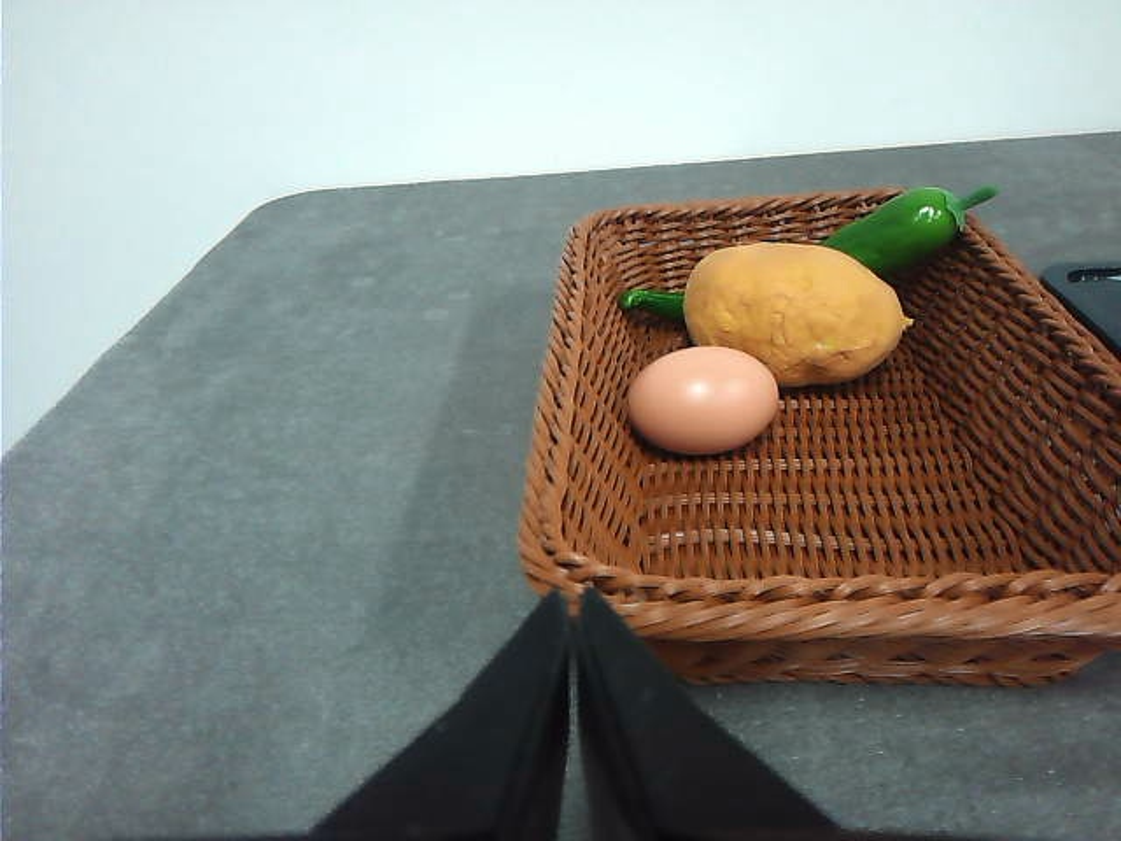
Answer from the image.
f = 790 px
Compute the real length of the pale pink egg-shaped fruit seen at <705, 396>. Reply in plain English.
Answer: In real life, the pale pink egg-shaped fruit seen at <705, 396> is about 6.0 centimetres long.
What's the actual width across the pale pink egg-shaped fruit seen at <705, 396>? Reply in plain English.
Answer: For the pale pink egg-shaped fruit seen at <705, 396>, the width is 4.2 centimetres.
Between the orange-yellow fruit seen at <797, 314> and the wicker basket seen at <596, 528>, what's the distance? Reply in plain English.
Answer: The actual distance between the orange-yellow fruit seen at <797, 314> and the wicker basket is close to 13.4 centimetres.
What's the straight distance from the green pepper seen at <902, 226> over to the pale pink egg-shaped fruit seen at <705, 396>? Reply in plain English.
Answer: A straight line from the green pepper to the pale pink egg-shaped fruit seen at <705, 396> would be 14.4 centimetres long.
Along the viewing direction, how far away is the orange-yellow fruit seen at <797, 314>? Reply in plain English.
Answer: Along the camera's viewing axis, the orange-yellow fruit seen at <797, 314> is 32.5 centimetres out.
